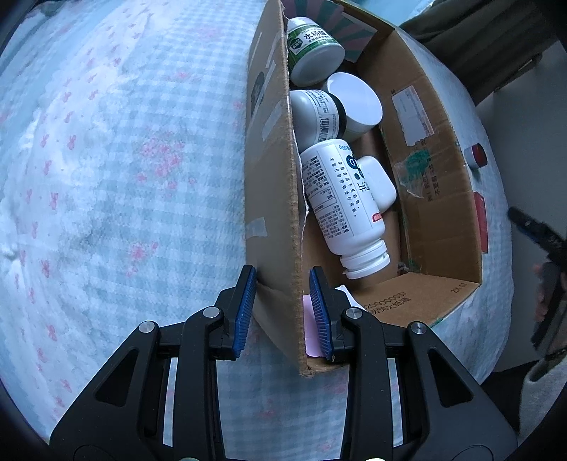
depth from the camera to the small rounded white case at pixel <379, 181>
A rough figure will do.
I'd estimate 173 millimetres.
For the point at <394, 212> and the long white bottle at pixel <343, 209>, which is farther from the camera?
The point at <394, 212>, by depth.
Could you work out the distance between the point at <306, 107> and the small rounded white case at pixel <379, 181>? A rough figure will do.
roughly 88 millimetres
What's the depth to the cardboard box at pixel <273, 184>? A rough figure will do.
I'd estimate 104 millimetres.
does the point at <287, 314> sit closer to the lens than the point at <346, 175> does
Yep
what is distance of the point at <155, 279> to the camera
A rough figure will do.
Around 127 millimetres.
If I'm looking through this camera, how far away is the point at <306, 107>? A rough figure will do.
138 millimetres, roughly.
